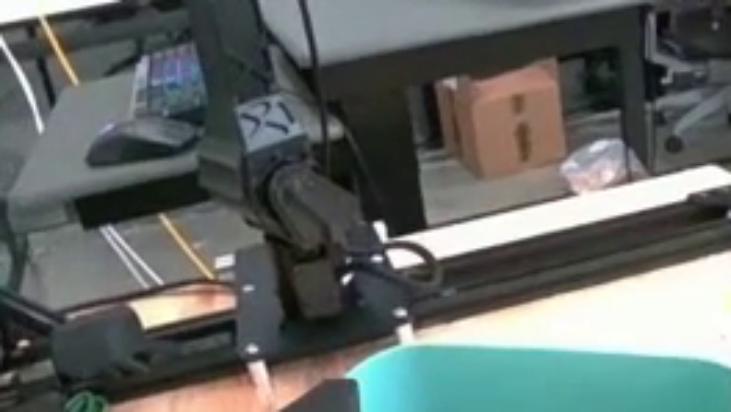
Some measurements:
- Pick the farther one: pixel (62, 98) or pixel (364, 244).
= pixel (62, 98)
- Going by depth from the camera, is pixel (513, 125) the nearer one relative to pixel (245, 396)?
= no
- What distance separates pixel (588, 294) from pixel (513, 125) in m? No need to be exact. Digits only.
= 2.7
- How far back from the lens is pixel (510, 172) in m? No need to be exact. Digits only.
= 3.4
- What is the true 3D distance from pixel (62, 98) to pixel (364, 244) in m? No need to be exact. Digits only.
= 0.8
